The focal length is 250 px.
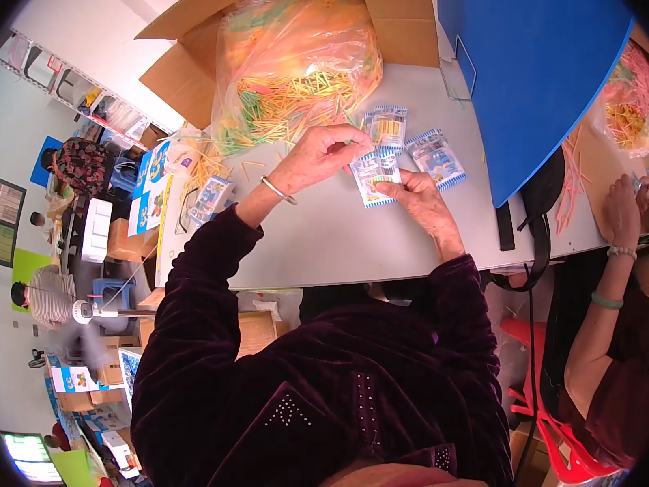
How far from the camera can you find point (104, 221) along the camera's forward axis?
4.448 feet

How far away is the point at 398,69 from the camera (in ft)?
1.44

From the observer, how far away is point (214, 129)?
52.3cm

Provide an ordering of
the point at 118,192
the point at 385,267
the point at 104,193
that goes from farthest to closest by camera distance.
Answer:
1. the point at 118,192
2. the point at 104,193
3. the point at 385,267

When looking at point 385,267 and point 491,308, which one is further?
point 491,308

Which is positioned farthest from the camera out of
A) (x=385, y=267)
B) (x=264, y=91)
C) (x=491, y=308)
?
(x=491, y=308)

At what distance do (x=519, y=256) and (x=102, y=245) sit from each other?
217.0cm

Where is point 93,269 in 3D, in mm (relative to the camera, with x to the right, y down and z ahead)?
(-1873, 213, 1353)

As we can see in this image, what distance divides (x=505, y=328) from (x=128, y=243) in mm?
2410

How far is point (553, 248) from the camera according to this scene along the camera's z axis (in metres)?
0.28

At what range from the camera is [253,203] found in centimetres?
29.9

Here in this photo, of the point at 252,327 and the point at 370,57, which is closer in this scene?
the point at 370,57

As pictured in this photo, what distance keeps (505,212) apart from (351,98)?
14.37 inches

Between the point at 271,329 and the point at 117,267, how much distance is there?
7.221 feet

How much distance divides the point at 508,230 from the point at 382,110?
12.34 inches

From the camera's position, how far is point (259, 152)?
511mm

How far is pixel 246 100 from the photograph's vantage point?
1.669 feet

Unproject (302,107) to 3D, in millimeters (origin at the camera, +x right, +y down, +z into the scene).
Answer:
(-48, -300, 491)

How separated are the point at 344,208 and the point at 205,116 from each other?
0.46 m

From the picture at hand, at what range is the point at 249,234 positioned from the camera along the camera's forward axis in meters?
0.37

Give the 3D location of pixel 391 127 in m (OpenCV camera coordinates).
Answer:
(0.121, -0.210, 0.406)

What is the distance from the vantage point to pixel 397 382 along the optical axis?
0.23 m

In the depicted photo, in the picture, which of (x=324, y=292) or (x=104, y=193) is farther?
(x=104, y=193)
